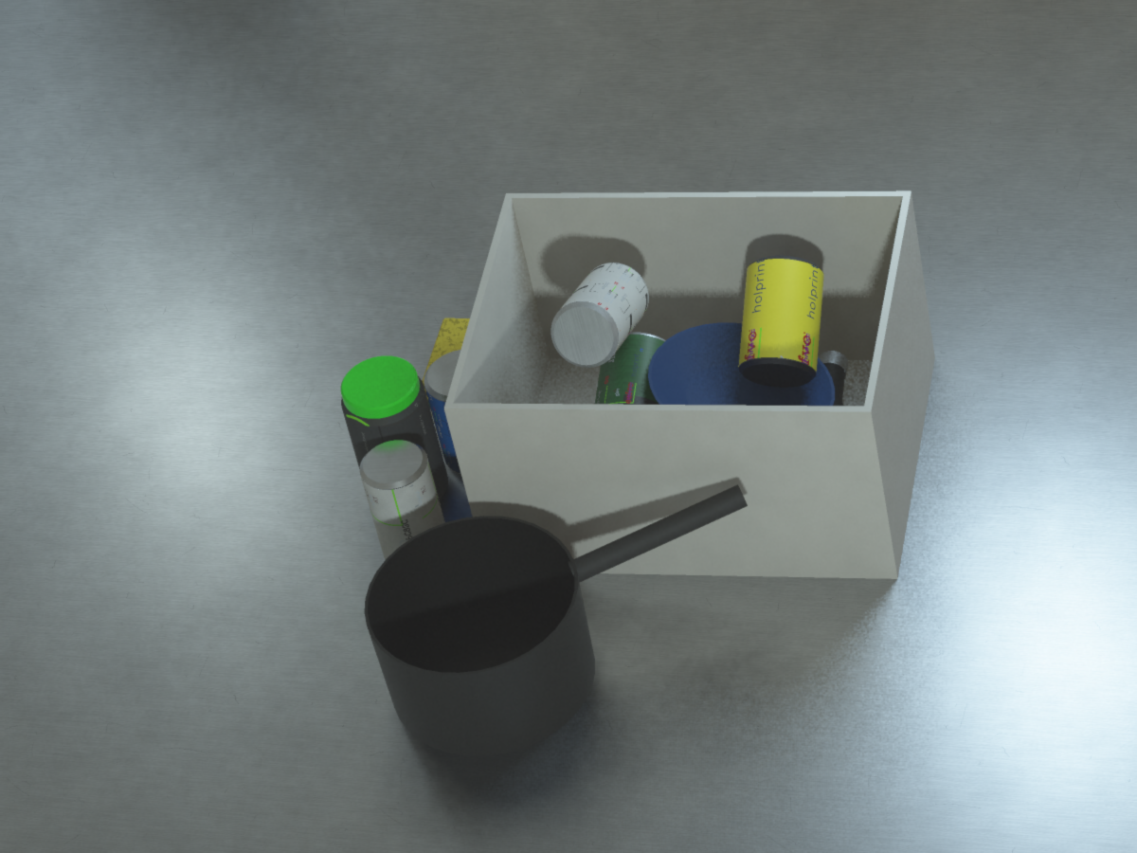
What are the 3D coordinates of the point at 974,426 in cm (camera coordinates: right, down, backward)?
(39.4, 0.0, -386.5)

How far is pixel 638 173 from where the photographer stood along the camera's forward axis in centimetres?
422.2

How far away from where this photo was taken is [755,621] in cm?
373.0

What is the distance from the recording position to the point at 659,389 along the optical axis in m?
3.781

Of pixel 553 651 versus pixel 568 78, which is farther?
pixel 568 78

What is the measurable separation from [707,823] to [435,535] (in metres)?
0.392

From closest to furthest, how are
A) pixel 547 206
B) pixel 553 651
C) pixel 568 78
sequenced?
pixel 553 651, pixel 547 206, pixel 568 78

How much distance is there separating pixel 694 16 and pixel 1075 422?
0.793 m

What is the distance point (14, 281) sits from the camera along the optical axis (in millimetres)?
4267

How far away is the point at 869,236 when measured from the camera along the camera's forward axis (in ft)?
12.582

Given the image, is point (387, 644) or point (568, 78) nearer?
point (387, 644)

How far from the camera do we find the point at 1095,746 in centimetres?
355.1

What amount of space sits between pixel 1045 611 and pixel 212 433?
35.29 inches

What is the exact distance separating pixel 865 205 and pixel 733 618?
1.373ft

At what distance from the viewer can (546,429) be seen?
3.681 meters

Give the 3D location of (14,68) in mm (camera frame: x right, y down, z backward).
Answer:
(-632, -408, -4539)

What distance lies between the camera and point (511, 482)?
3741 mm

